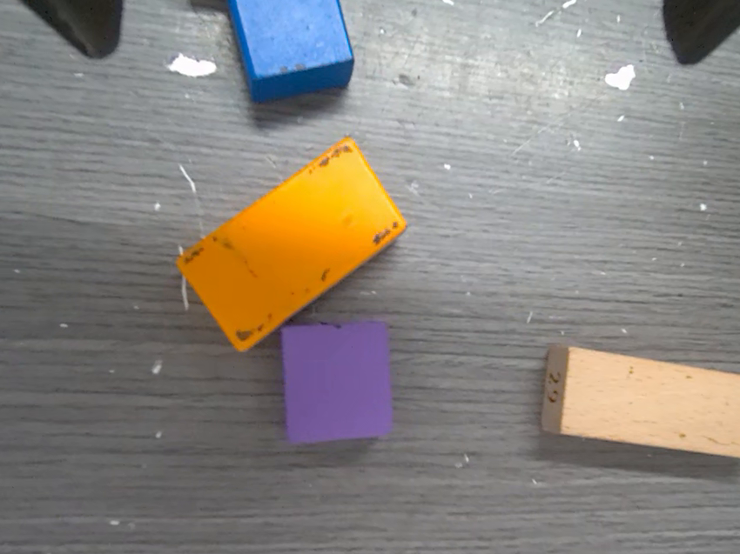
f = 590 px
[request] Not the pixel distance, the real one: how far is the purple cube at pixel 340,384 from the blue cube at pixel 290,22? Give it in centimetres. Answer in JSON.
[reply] {"result_cm": 9.4}
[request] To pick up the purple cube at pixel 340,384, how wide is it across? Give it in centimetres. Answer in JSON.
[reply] {"result_cm": 2.9}
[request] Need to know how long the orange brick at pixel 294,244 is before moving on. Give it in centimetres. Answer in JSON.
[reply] {"result_cm": 5.7}
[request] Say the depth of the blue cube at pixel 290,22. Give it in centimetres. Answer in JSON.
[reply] {"result_cm": 15.9}
